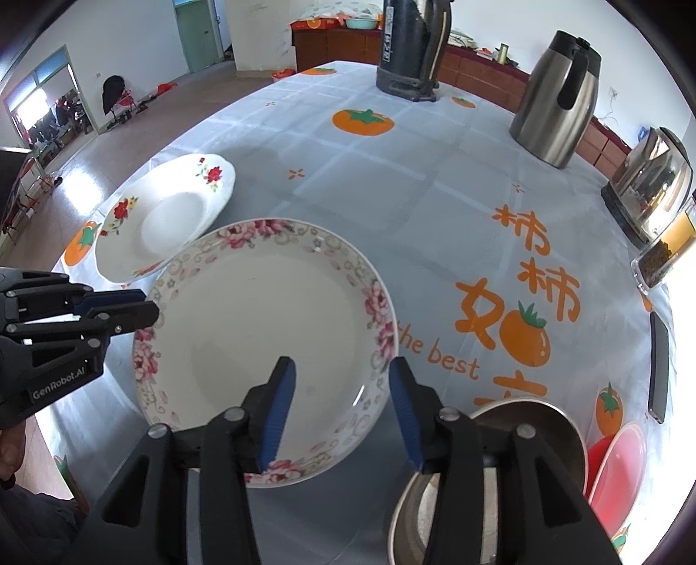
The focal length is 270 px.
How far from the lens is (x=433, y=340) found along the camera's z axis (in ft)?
0.599

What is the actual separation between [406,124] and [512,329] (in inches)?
12.66

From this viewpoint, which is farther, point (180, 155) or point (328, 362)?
point (180, 155)

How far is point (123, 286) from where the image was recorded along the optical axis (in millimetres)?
201

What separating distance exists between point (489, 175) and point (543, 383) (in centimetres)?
25.4

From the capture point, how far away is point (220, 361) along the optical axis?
167 mm

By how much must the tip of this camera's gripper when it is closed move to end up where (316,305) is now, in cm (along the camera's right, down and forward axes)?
(-1.7, -3.1, 5.1)

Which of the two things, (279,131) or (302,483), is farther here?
(279,131)

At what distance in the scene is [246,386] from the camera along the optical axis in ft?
0.529

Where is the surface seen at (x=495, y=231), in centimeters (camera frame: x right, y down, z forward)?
(15.7, -6.7, 23.2)

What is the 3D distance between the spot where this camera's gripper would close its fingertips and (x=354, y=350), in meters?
0.037

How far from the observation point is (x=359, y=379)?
6.07 inches

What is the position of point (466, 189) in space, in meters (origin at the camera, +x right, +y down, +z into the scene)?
(0.143, -0.122, 0.259)

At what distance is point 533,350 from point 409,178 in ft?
0.696

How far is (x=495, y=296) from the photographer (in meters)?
0.198

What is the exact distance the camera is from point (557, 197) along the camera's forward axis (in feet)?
0.891

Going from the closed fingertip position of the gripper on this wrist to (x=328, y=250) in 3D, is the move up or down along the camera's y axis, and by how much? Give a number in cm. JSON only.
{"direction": "up", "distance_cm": 6.8}

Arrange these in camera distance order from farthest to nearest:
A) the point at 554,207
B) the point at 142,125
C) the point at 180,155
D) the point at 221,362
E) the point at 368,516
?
the point at 142,125 > the point at 180,155 > the point at 554,207 > the point at 221,362 > the point at 368,516

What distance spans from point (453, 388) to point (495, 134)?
1.412 ft

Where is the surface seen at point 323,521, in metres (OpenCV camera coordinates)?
(-0.011, 0.144, 0.126)

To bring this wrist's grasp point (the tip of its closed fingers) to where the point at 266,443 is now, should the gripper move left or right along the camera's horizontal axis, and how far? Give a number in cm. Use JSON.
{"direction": "left", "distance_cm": 2.3}

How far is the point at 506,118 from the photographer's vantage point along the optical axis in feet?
1.272

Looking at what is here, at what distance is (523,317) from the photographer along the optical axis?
189 mm

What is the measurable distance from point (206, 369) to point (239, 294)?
0.197 feet

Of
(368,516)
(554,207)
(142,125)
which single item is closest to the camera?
(368,516)

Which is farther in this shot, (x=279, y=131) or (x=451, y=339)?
(x=279, y=131)

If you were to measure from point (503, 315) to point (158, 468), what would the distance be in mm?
235
